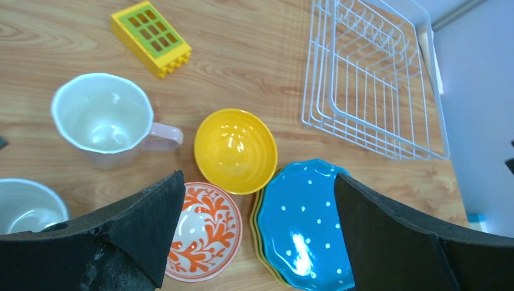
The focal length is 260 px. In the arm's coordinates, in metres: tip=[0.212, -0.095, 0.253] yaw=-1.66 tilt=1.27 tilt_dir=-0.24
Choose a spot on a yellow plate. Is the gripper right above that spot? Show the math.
Yellow plate: pixel (257, 239)
Where the gripper would land: (178, 215)
Error right in the picture ~ 0.110 m
Error up in the picture ~ -0.029 m
Picture right, in the arm's axes = (cos(yaw), sin(yaw)) = (cos(-1.66), sin(-1.66)) = (-0.089, -0.996)
Picture up, in the arm's axes = (-sin(yaw), cos(yaw)) = (0.996, -0.089)
Move = error right * picture right + error up * picture up = 0.110 * (-0.089, -0.996) + (-0.029) * (0.996, -0.089) = (-0.039, -0.107) m
New position = tip + move = (0.212, -0.095) + (-0.039, -0.107) = (0.173, -0.202) m
Distance to move = sqrt((-0.039)**2 + (-0.107)**2) = 0.114 m
Lined up (within 0.02 m)? 0.114 >= 0.02, so no
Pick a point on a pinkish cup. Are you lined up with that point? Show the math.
Pinkish cup: pixel (102, 111)
Where the gripper would land: (178, 215)
Error right in the picture ~ -0.109 m
Error up in the picture ~ 0.111 m
Picture right, in the arm's axes = (cos(yaw), sin(yaw)) = (cos(-1.66), sin(-1.66)) = (-0.089, -0.996)
Picture up, in the arm's axes = (-sin(yaw), cos(yaw)) = (0.996, -0.089)
Move = error right * picture right + error up * picture up = -0.109 * (-0.089, -0.996) + 0.111 * (0.996, -0.089) = (0.120, 0.099) m
New position = tip + move = (0.212, -0.095) + (0.120, 0.099) = (0.332, 0.004) m
Distance to move = sqrt(0.120**2 + 0.099**2) = 0.156 m
Lined up (within 0.02 m)? 0.156 >= 0.02, so no
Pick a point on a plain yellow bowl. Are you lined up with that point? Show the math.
Plain yellow bowl: pixel (236, 154)
Where the gripper would land: (178, 215)
Error right in the picture ~ 0.073 m
Error up in the picture ~ 0.093 m
Picture right, in the arm's axes = (cos(yaw), sin(yaw)) = (cos(-1.66), sin(-1.66)) = (-0.089, -0.996)
Picture up, in the arm's axes = (-sin(yaw), cos(yaw)) = (0.996, -0.089)
Move = error right * picture right + error up * picture up = 0.073 * (-0.089, -0.996) + 0.093 * (0.996, -0.089) = (0.086, -0.081) m
New position = tip + move = (0.212, -0.095) + (0.086, -0.081) = (0.298, -0.176) m
Distance to move = sqrt(0.086**2 + (-0.081)**2) = 0.118 m
Lined up (within 0.02 m)? 0.118 >= 0.02, so no
